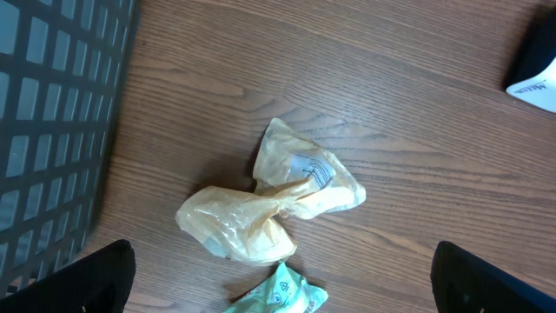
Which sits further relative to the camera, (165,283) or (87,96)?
(165,283)

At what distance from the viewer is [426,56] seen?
1.148 feet

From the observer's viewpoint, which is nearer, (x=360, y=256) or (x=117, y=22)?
(x=117, y=22)

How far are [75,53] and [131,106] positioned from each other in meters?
0.119

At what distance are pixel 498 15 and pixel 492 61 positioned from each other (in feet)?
0.185

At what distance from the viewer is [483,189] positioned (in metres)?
0.369

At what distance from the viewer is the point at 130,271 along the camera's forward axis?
9.5 cm

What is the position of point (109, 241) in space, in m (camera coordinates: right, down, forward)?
(-0.211, 0.105, 0.349)

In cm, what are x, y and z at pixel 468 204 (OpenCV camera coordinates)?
(25.1, 6.3, 37.0)

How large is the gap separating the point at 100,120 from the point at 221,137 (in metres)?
0.129

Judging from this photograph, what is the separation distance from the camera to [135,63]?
332 mm

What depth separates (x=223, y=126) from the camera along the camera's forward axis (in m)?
0.344

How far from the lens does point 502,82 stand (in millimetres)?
358

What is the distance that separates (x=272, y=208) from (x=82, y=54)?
0.213 meters

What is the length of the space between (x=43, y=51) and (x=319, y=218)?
12.19 inches

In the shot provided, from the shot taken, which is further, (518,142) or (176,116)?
(518,142)

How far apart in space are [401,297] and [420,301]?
28 millimetres

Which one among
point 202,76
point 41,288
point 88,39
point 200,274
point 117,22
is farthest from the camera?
point 200,274

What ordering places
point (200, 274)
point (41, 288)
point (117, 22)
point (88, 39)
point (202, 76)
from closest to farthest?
point (41, 288)
point (88, 39)
point (117, 22)
point (202, 76)
point (200, 274)

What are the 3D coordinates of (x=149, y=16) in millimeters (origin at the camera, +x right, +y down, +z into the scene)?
(-152, -166, 329)

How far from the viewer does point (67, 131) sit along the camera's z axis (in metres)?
0.232

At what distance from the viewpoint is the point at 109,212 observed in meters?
0.345

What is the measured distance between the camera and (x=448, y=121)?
35.9 centimetres
